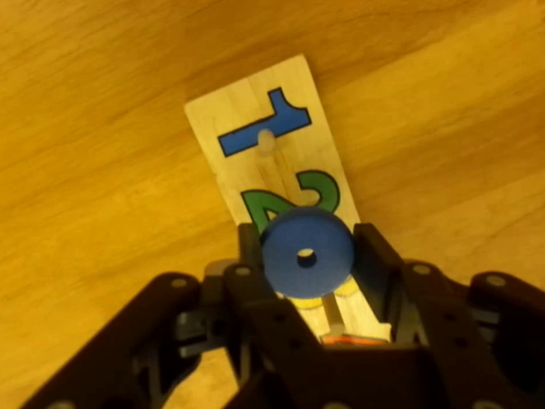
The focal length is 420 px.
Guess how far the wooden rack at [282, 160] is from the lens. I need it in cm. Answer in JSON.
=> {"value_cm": 19.7}
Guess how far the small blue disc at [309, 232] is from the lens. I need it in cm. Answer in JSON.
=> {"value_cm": 16.2}
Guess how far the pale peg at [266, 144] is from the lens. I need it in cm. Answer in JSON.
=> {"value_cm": 19.1}
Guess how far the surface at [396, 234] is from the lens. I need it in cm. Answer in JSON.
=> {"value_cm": 22.0}
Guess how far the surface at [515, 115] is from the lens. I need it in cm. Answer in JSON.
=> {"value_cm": 20.1}
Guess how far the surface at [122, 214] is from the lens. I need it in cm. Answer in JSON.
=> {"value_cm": 20.5}
